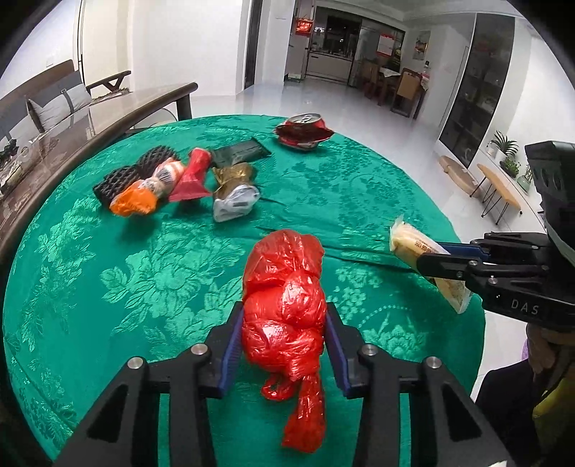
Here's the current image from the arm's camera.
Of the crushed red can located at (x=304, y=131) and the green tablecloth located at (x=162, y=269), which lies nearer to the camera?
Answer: green tablecloth
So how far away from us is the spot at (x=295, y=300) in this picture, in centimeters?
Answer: 10
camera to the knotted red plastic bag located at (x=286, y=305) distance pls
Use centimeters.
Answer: 10
